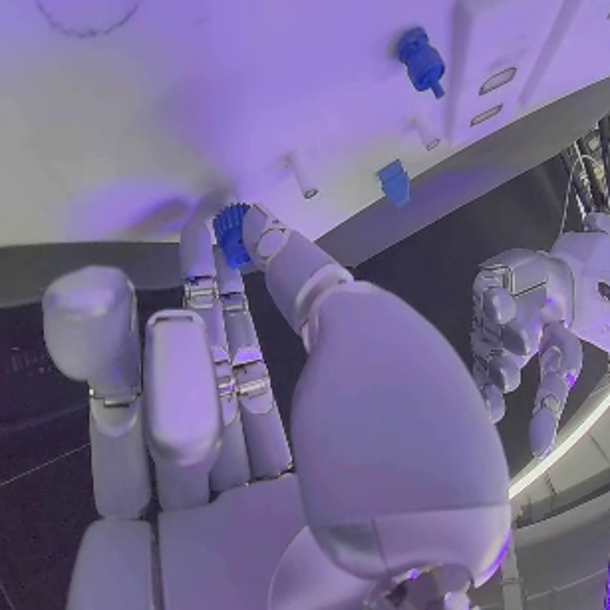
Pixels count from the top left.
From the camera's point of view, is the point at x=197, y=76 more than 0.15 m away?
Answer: nope
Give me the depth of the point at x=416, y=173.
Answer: Roughly 0.225 m.
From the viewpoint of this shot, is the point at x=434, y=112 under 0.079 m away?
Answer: nope
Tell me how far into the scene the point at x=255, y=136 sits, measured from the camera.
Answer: 0.102 m.
